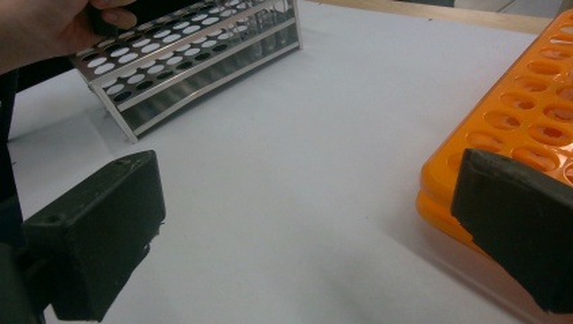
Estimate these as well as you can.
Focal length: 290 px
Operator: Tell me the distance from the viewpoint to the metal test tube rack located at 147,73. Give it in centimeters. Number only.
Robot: 30.3
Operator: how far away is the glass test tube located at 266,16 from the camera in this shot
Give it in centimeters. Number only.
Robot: 35.2
